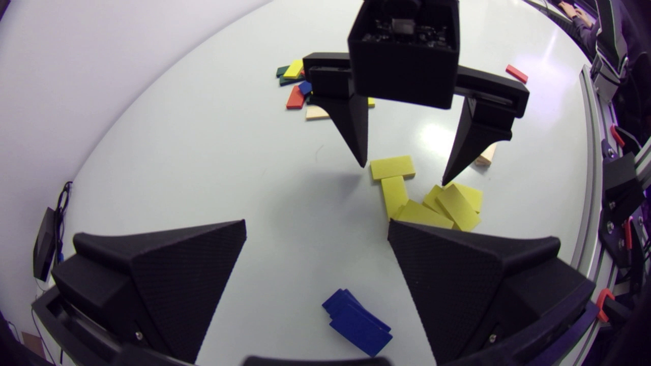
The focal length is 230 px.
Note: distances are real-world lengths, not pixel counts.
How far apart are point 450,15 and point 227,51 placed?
1.610ft

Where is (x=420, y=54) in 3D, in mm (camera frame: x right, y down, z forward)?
(36, -39, 67)

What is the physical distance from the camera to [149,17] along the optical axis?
1.306 feet

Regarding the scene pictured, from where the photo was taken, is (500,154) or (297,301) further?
(500,154)

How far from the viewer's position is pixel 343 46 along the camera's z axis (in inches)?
13.78

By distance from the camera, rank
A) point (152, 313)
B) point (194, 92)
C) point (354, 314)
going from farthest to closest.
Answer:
point (194, 92) → point (354, 314) → point (152, 313)

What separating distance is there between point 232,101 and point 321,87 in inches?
8.77

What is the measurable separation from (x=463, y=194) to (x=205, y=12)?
736 mm

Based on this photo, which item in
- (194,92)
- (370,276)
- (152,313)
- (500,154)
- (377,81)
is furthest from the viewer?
(194,92)

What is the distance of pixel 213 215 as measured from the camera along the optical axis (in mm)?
236

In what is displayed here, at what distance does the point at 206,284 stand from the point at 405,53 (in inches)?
4.26

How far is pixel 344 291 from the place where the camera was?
160mm

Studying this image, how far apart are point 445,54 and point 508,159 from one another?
0.694 ft

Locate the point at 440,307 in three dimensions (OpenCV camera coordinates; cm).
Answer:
(4.3, 4.8, 6.0)

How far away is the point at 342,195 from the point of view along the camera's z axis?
0.216 metres

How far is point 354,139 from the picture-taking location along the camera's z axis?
0.181m

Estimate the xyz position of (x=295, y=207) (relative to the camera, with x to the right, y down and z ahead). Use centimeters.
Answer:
(-1.9, 3.9, 22.0)

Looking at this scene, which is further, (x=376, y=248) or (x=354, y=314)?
(x=376, y=248)

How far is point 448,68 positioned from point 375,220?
0.154m

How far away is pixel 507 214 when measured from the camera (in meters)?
0.162

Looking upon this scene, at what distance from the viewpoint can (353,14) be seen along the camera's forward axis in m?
0.416

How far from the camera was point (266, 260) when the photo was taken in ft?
0.649

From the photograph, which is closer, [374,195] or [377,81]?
[377,81]
